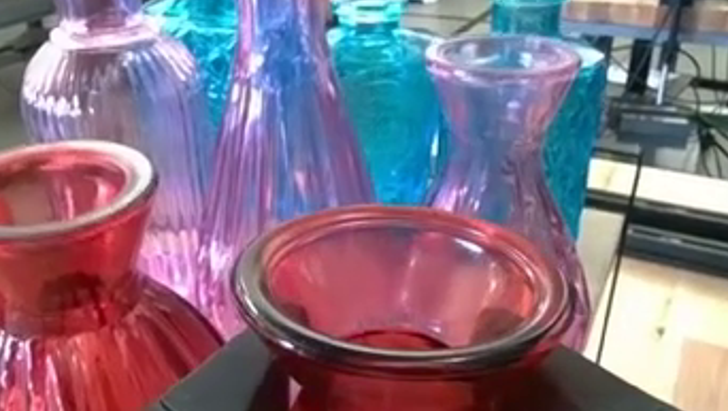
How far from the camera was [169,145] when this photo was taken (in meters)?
0.219

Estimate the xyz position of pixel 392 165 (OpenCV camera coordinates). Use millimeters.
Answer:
(12, -18, 311)

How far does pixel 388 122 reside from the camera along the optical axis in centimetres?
30.3

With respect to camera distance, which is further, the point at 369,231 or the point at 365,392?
the point at 369,231

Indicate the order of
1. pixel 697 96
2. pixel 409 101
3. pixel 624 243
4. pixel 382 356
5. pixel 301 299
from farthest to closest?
pixel 697 96 > pixel 624 243 > pixel 409 101 > pixel 301 299 > pixel 382 356

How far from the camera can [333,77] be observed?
0.656ft

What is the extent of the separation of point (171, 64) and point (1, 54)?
371.7 cm

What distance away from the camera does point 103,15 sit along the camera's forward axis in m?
0.214

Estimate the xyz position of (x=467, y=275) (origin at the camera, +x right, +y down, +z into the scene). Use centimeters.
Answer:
(1.5, 1.1, 10.5)

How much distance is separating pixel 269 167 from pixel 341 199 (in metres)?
0.023

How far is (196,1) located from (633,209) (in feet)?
1.447

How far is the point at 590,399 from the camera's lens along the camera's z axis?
0.078 meters

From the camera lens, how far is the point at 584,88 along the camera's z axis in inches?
10.44

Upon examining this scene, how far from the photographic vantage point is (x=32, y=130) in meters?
0.224

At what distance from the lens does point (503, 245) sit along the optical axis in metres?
0.103

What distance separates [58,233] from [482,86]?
0.105m

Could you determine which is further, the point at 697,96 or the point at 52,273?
the point at 697,96

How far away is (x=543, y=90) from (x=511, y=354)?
9.9 centimetres

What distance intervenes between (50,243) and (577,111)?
0.215 metres

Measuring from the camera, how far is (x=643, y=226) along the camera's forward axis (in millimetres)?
593

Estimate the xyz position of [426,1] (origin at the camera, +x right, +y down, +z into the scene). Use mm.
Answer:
(429, -1414, 4855)

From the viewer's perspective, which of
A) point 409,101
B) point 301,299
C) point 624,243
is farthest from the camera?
point 624,243

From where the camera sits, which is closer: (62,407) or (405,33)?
(62,407)
